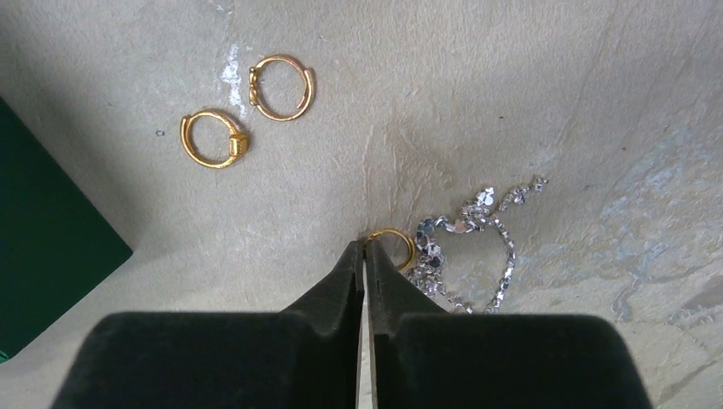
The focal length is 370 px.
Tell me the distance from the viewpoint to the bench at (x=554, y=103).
~125 millimetres

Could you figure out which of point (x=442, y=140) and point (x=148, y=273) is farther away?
point (x=148, y=273)

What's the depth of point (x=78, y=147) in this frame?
~140 millimetres

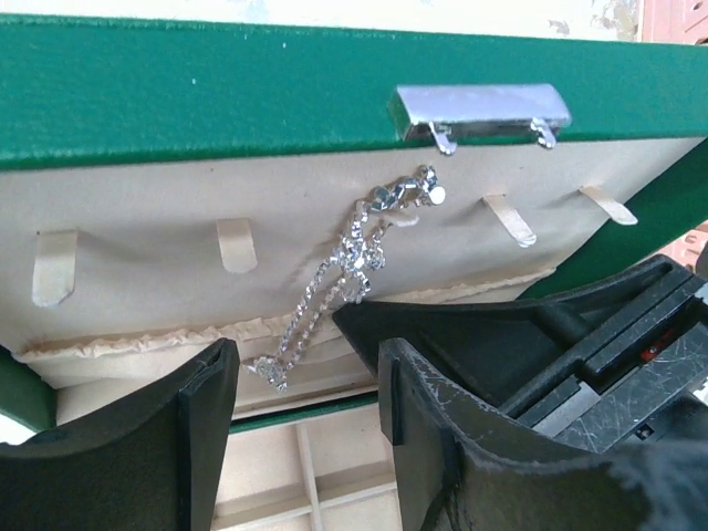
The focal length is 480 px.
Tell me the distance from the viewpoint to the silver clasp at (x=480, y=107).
~80 millimetres

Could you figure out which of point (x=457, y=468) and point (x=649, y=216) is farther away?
point (x=649, y=216)

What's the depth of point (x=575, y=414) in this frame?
~139 millimetres

